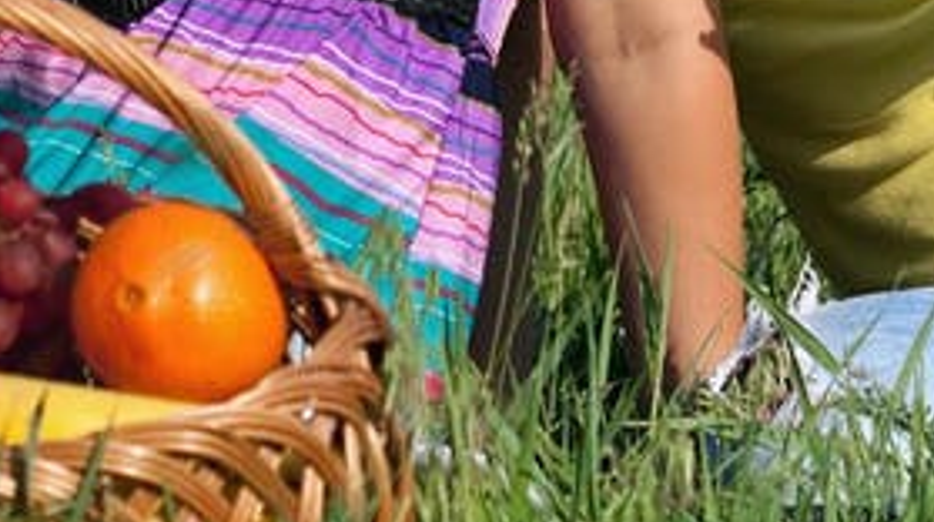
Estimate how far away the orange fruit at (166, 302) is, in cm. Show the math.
Opposite edges: (68, 306), (286, 305)
Physical size ≈ 14.9 cm
Apparent size = √((286 - 68)² + (306 - 305)²) = 218 px
Focal length ≈ 6950 px
Distance = focal length · physical size / apparent size = 6950 · 14.9 / 218 = 475.0 cm
